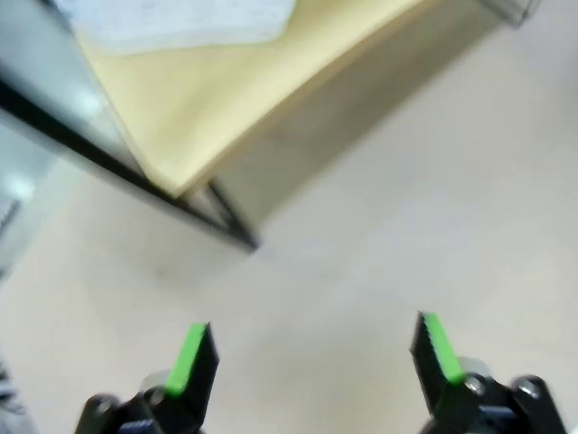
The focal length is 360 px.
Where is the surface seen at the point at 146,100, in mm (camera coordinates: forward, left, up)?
(209, 92, 75)

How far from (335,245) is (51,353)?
14.71 inches

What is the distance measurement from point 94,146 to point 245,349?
230 millimetres

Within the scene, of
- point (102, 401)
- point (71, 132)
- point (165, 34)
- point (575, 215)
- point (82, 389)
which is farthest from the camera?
point (82, 389)

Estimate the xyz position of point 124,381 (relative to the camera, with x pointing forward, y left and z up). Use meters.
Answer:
(0.334, 0.182, -0.181)

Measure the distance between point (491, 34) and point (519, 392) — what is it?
437mm

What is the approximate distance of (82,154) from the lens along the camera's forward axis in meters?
0.189

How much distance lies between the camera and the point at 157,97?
0.208 meters

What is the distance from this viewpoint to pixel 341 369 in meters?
0.308

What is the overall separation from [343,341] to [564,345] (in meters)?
0.239

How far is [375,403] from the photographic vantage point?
0.967 feet

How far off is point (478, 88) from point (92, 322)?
0.514m

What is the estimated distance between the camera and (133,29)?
19.8 cm

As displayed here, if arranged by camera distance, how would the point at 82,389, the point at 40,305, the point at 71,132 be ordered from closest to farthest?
the point at 71,132 < the point at 82,389 < the point at 40,305

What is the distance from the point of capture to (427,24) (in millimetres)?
371

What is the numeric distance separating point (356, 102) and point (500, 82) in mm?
178

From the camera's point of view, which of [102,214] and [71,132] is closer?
[71,132]

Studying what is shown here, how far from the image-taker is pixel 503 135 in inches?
12.95

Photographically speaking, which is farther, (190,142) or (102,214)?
(102,214)

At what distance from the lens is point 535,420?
0.212ft

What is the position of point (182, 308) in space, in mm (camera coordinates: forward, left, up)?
(344, 109, -93)

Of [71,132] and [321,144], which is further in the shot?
[321,144]

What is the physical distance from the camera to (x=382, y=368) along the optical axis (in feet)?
0.991
